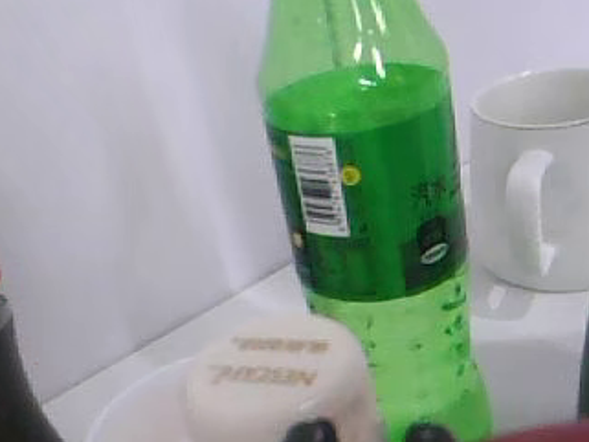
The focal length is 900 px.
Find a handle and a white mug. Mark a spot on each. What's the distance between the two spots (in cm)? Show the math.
Handle: at (533, 250), depth ≈ 40.9 cm
White mug: at (556, 208), depth ≈ 42.6 cm
Gap in the image plane ≈ 2.5 cm
Depth gap = 42.6 − 40.9 = 1.7 cm
Distance = √(gap in the image plane² + depth gap²) = √(2.5² + 1.7²) = 3.0 cm
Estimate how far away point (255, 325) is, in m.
0.158
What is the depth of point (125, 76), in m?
0.424
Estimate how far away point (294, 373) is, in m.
0.144
